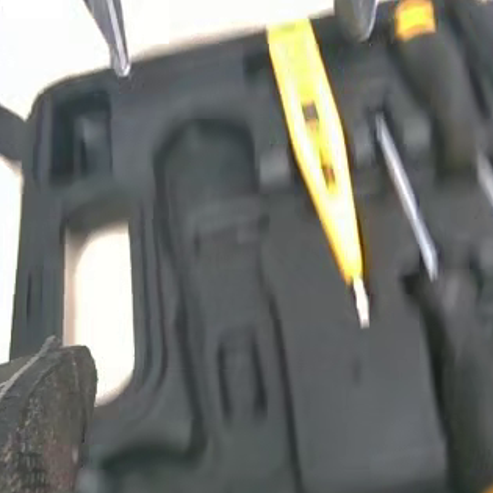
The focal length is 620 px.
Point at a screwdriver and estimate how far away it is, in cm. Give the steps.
Position in the image: (316, 136)
Opposite edges: (304, 180), (348, 169)
Apparent span = √((348 − 304)² + (180 − 169)²) = 45 px
Physical span ≈ 1.6 cm
Depth = focal length × physical span ÷ apparent span = 620 × 1.6 ÷ 45 = 22.0 cm
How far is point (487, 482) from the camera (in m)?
0.155
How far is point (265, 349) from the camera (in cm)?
19.3
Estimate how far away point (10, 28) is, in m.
0.336
